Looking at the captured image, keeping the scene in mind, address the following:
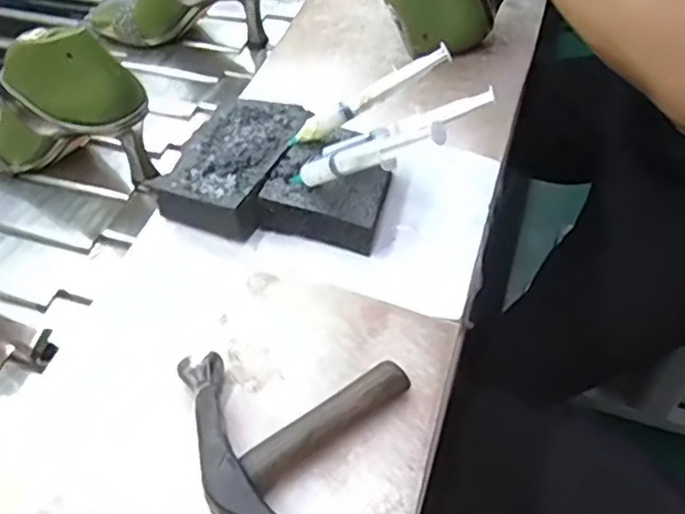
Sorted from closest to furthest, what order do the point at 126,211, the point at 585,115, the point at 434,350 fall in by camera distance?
the point at 434,350 → the point at 126,211 → the point at 585,115

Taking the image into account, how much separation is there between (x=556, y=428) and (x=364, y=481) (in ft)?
0.796

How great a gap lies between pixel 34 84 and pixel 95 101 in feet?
0.178

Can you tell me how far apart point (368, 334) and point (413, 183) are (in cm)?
14.7

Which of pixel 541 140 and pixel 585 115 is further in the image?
pixel 541 140

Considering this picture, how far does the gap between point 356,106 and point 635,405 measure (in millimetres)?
821

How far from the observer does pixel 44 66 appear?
21.30 inches

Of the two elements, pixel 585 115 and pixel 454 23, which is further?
pixel 585 115

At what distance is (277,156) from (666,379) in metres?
0.828

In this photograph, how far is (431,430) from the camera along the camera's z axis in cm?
41.1

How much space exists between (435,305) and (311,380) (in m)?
0.103

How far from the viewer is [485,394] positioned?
61.1 centimetres

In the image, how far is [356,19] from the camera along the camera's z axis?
71.8cm

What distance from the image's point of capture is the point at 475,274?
49.2 cm

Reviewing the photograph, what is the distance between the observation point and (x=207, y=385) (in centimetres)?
40.8

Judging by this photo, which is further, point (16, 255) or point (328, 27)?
point (328, 27)

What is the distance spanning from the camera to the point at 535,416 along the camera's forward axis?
0.584m

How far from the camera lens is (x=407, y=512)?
1.239 ft

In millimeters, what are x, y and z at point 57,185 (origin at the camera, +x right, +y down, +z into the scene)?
(-272, -68, 644)

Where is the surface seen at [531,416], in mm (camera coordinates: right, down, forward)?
(164, 138, 587)

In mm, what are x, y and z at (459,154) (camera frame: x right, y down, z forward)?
(98, -86, 561)

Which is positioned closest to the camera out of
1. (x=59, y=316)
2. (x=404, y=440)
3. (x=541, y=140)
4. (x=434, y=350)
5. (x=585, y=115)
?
(x=404, y=440)

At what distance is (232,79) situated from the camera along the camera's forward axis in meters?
0.748
